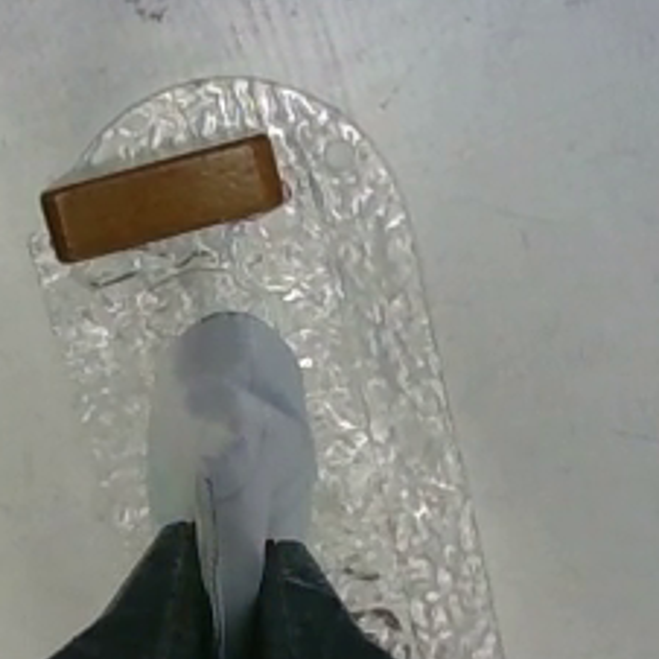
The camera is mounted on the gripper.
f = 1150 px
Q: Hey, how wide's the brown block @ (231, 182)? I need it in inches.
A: 0.7in
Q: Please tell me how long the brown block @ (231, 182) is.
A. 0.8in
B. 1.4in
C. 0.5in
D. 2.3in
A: D.
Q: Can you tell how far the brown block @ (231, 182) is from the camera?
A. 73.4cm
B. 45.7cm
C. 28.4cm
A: C.
